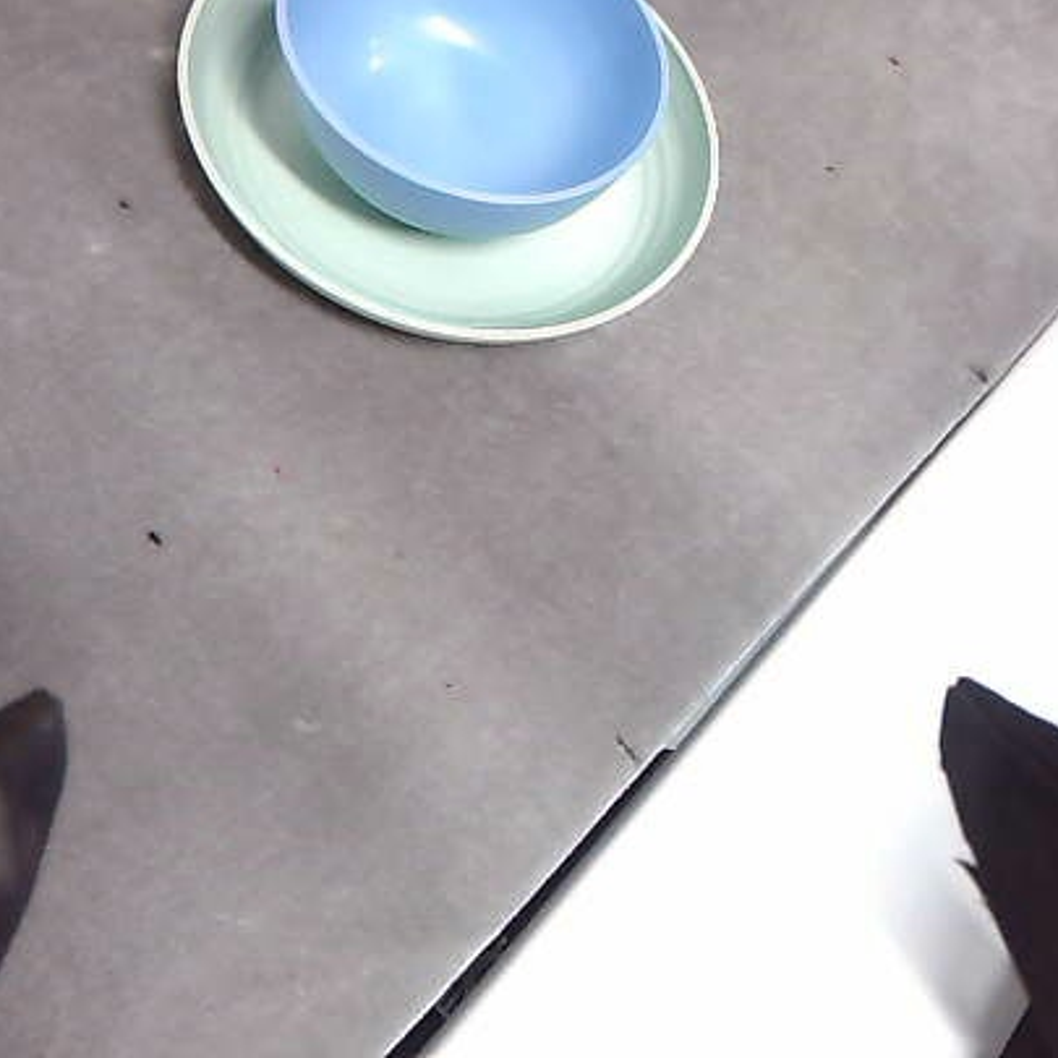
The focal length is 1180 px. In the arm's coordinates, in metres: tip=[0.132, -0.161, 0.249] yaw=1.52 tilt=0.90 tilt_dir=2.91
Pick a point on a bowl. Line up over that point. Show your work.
Bowl: pixel (479, 66)
Going straight down, the gripper lands at: (325, 967)
Offset right in the image ≈ 0.033 m
Offset up in the image ≈ 0.313 m
Image right, in the arm's axes = (cos(yaw), sin(yaw)) = (cos(1.52), sin(1.52)) = (0.051, 0.999)
Image up, in the arm's axes = (-sin(yaw), cos(yaw)) = (-0.999, 0.051)
Move = offset right × image right + offset up × image up = 0.033 × (0.051, 0.999) + 0.313 × (-0.999, 0.051) = (-0.311, 0.049) m
Target = tip + move = (0.132, -0.161) + (-0.311, 0.049) = (-0.179, -0.112) m
Length of the move = √((-0.311)² + 0.049²) = 0.315 m
Lined up before moving (within 0.02 m)? 0.315 ≥ 0.02, so no
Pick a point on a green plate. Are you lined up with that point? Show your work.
Green plate: pixel (568, 275)
Going straight down, the gripper lands at: (325, 967)
Offset right in the image ≈ 0.069 m
Offset up in the image ≈ 0.231 m
Image right, in the arm's axes = (cos(yaw), sin(yaw)) = (cos(1.52), sin(1.52)) = (0.051, 0.999)
Image up, in the arm's axes = (-sin(yaw), cos(yaw)) = (-0.999, 0.051)
Move = offset right × image right + offset up × image up = 0.069 × (0.051, 0.999) + 0.231 × (-0.999, 0.051) = (-0.227, 0.081) m
Target = tip + move = (0.132, -0.161) + (-0.227, 0.081) = (-0.095, -0.080) m
Length of the move = √((-0.227)² + 0.081²) = 0.241 m
Lined up (within 0.02 m)? 0.241 ≥ 0.02, so no
